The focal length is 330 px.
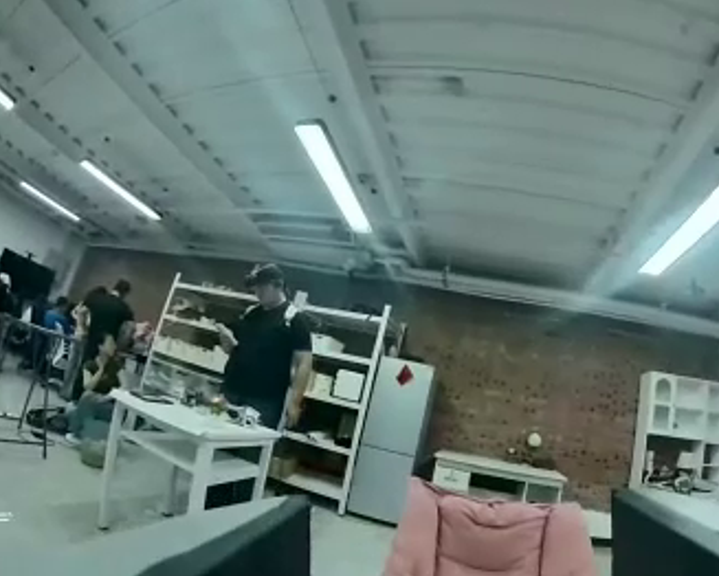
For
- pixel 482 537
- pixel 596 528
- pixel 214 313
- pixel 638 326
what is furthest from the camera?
pixel 214 313

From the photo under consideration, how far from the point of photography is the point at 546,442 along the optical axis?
2818 millimetres

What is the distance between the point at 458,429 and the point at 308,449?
5.476 ft

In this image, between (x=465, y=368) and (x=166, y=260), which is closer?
(x=465, y=368)

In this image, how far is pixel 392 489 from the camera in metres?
2.661

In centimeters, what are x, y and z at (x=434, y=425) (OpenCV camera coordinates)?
(75.3, 147.7, 330.9)

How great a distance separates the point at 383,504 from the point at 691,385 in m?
3.401

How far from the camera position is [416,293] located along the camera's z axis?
3964 millimetres

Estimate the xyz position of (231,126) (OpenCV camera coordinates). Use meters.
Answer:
(-1.151, -1.398, 2.887)

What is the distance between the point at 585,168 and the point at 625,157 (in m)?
0.292

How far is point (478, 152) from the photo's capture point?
7.415 ft

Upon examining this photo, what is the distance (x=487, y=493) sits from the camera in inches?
106.70

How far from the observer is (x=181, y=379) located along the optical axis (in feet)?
12.571

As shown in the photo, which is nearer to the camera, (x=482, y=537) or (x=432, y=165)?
(x=482, y=537)

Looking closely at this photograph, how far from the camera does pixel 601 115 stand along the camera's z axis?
1.532 meters

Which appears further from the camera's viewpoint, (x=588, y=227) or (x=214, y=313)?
(x=214, y=313)

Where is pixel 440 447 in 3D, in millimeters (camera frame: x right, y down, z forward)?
(799, 1693, 3194)

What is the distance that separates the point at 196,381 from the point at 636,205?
462.4 centimetres

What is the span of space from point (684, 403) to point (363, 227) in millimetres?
3710

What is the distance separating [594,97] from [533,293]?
2.120 metres

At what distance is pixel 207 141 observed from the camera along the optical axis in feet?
10.501

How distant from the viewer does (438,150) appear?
7.868ft

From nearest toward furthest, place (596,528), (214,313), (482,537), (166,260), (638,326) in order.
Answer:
(482,537)
(596,528)
(638,326)
(214,313)
(166,260)
